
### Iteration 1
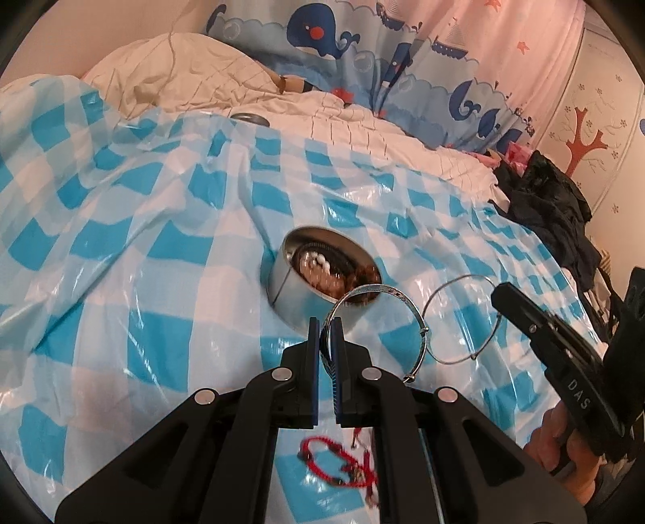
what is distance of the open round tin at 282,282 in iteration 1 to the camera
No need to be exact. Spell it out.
Two hundred one millimetres.

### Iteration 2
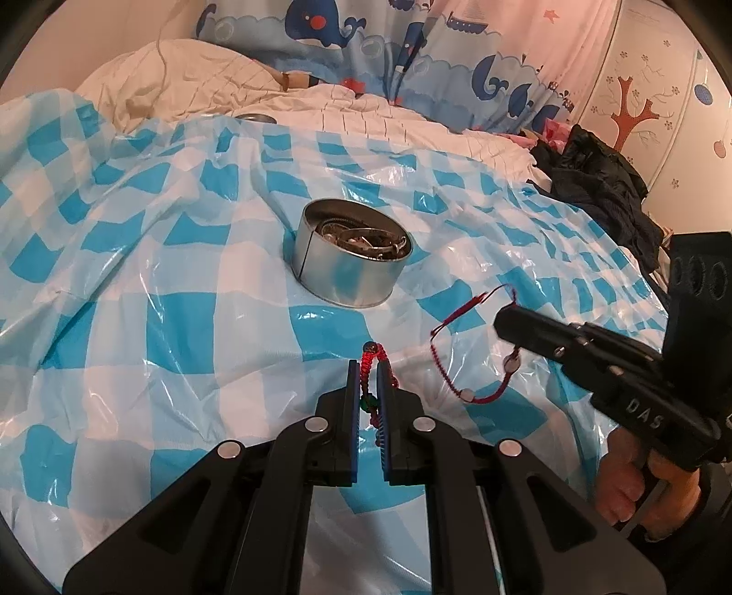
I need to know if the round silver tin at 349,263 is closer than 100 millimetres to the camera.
No.
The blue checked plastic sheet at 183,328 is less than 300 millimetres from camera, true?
Yes.
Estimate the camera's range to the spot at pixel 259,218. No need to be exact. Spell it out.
Two hundred sixty-one millimetres.
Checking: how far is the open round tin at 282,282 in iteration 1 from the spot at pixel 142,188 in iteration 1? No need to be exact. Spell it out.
One hundred ninety-seven millimetres.
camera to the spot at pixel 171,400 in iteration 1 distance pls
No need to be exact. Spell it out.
One hundred thirty-four millimetres.
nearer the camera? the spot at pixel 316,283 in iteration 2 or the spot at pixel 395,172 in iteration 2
The spot at pixel 316,283 in iteration 2.
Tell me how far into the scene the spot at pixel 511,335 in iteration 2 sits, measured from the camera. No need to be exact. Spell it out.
One hundred thirty-five millimetres.
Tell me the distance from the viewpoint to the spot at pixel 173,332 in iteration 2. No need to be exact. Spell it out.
One hundred fifty-five millimetres.
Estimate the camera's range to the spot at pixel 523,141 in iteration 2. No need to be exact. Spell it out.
Nine hundred seventy-one millimetres.
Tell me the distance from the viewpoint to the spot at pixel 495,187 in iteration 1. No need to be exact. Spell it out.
Eight hundred nineteen millimetres.
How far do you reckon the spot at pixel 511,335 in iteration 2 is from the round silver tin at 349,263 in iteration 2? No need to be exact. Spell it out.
One hundred twenty-two millimetres.
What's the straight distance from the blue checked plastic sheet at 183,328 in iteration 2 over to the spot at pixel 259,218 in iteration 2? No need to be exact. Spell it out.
One hundred forty-four millimetres.
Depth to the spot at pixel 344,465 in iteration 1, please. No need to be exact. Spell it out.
One hundred forty millimetres.
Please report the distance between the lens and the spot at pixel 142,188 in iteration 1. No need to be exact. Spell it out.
Two hundred eighteen millimetres.
